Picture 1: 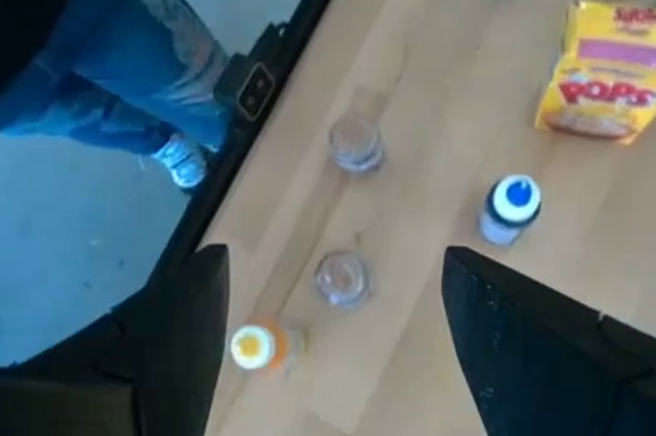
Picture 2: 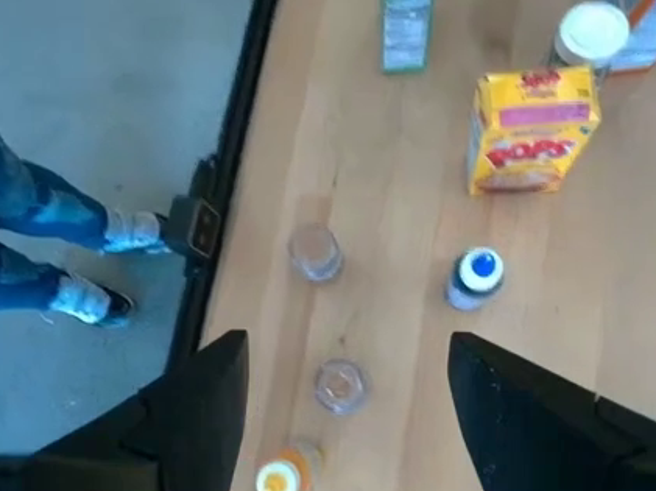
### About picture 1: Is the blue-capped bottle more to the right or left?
right

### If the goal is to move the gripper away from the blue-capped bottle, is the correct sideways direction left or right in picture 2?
left

